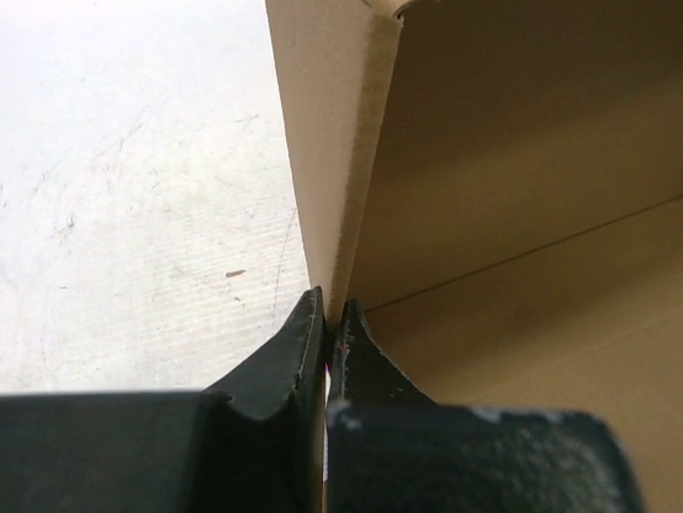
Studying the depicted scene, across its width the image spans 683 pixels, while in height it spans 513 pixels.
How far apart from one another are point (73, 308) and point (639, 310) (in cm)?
32.5

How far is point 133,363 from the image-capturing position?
0.921ft

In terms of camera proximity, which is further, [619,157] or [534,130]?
[619,157]

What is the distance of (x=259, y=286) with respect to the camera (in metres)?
0.29

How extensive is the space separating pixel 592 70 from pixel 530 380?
14.4 cm

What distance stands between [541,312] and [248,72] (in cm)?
27.5

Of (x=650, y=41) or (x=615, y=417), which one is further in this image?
(x=615, y=417)

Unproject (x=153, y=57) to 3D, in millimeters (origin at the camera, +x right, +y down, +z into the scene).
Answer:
(-153, -161, 392)

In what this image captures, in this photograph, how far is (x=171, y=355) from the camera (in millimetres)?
280

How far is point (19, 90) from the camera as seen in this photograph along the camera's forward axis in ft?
1.28

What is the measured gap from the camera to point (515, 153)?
7.70 inches

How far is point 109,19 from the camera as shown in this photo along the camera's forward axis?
0.42 meters

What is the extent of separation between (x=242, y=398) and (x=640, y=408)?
0.23 m

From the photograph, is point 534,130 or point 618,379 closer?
point 534,130

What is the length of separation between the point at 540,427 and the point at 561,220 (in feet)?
0.80

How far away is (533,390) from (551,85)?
0.469ft

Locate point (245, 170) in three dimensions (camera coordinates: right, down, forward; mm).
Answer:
(-65, -59, 333)

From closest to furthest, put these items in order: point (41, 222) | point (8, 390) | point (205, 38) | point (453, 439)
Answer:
1. point (453, 439)
2. point (8, 390)
3. point (41, 222)
4. point (205, 38)

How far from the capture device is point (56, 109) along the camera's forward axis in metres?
0.38

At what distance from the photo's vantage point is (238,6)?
1.344 feet

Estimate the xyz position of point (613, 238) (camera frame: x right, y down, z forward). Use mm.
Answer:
(153, -10, 268)

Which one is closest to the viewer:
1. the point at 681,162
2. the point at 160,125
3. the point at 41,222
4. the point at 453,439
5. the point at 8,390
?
the point at 453,439

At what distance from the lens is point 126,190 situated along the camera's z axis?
0.34 metres
